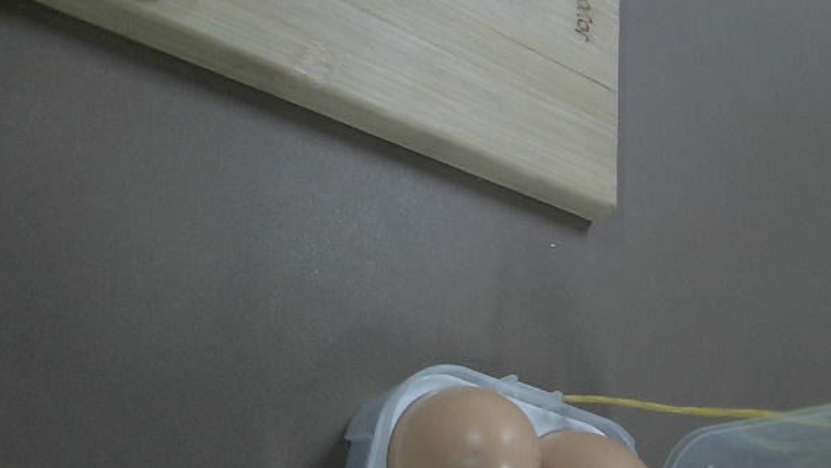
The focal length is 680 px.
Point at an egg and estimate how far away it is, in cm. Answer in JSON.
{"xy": [462, 455], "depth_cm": 18.4}
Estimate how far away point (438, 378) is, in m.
0.213
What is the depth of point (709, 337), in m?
0.330
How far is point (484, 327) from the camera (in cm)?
26.5
